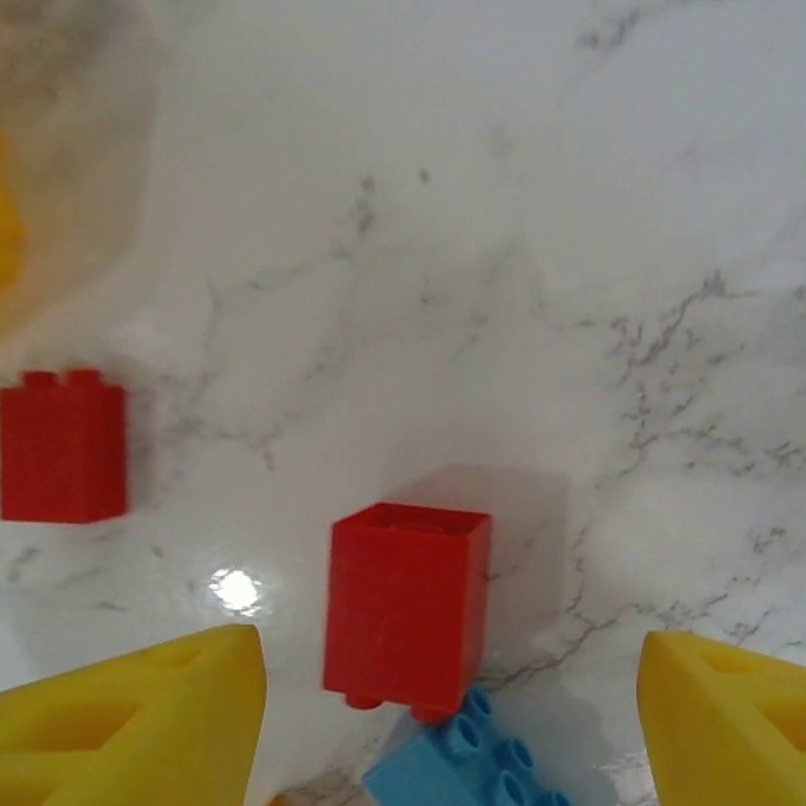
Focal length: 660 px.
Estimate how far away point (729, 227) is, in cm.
15.7
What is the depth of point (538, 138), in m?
0.167
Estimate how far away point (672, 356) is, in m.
0.160
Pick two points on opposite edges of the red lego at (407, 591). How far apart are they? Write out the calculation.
Real span ≈ 4.8 cm
Edges: (400, 702), (413, 506)
Span in pixels = √((413 − 400)² + (702 − 506)²) = 196 px
